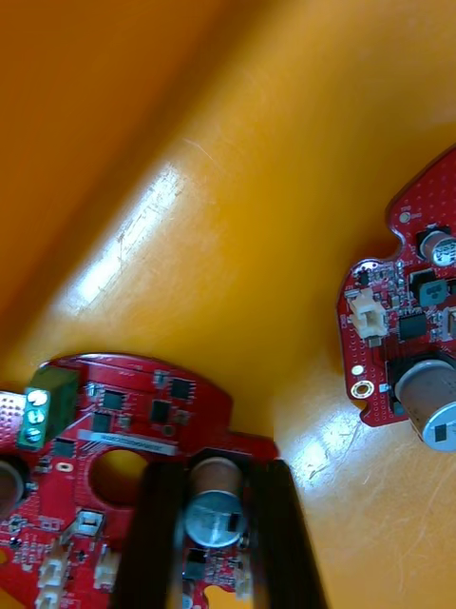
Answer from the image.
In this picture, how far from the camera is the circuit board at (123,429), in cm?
10.3 cm
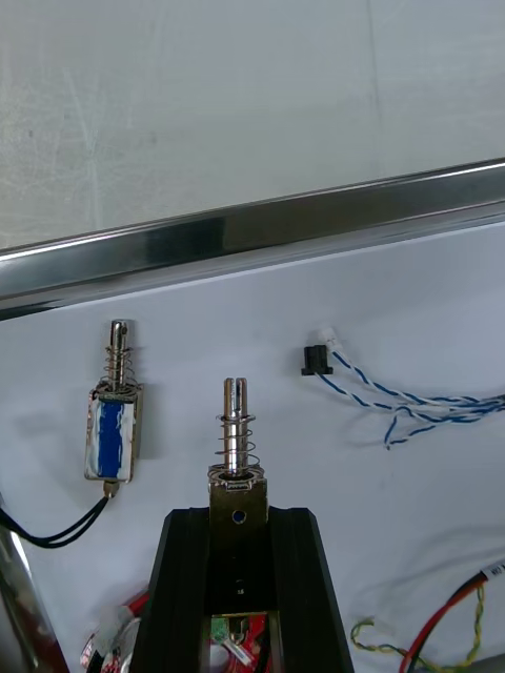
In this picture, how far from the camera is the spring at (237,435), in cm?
10.1 cm
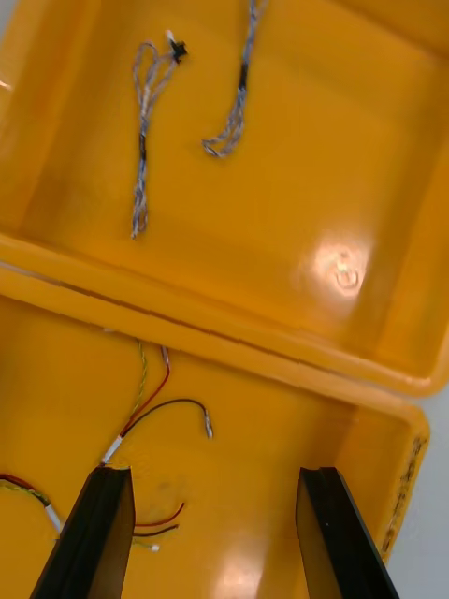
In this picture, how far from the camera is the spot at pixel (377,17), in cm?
30.3 cm
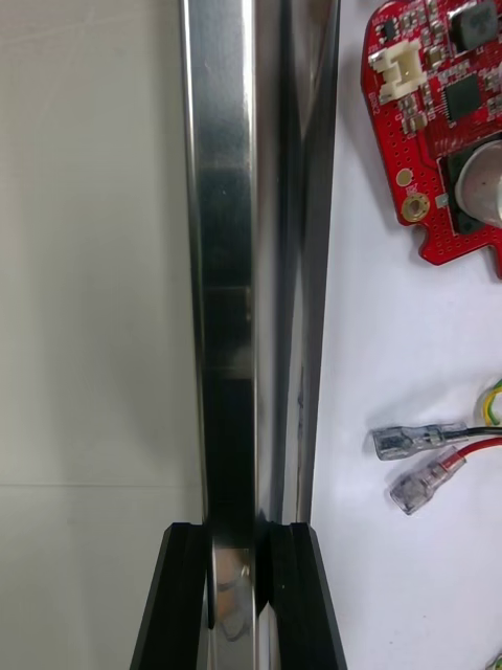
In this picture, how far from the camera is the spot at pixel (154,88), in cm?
8.5 cm
